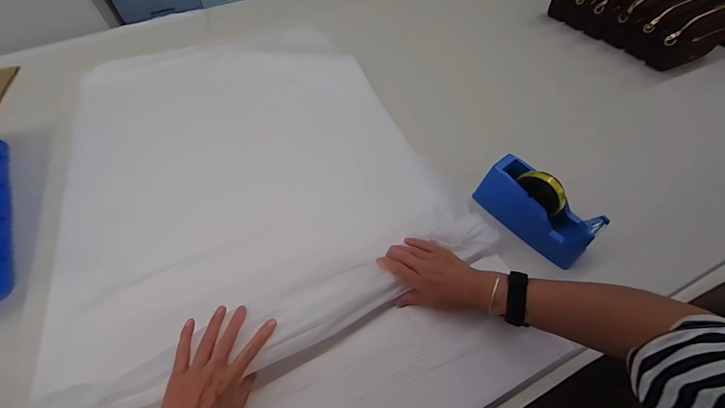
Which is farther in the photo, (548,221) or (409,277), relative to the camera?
(548,221)

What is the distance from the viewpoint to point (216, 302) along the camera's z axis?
0.757m

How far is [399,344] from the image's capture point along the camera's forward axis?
489 mm

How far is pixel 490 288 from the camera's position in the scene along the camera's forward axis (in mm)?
437

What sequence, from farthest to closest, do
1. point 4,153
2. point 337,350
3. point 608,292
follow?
point 4,153
point 337,350
point 608,292

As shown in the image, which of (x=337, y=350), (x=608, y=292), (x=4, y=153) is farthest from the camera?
(x=4, y=153)

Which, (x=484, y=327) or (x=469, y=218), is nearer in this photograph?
(x=484, y=327)

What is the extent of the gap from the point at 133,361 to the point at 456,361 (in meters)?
0.605

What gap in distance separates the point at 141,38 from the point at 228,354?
1404 millimetres

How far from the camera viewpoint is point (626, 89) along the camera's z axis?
1062 millimetres

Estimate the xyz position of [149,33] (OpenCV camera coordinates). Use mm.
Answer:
(-857, -685, 1258)

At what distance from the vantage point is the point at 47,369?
48.4 centimetres

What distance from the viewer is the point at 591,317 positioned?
0.371 metres

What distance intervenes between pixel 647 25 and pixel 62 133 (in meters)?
1.582

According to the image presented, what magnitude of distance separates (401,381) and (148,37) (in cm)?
152.5

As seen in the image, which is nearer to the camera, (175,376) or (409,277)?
(175,376)

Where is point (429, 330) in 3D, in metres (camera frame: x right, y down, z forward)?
(0.103, 0.194, 0.481)

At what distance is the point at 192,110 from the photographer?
0.818 metres

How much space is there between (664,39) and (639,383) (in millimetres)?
1040

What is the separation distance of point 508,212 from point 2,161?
1.184 meters

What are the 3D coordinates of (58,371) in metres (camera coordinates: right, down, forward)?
(-0.482, 0.265, 0.495)

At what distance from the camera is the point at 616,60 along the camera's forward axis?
1.053 meters

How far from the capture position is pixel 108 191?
684 millimetres
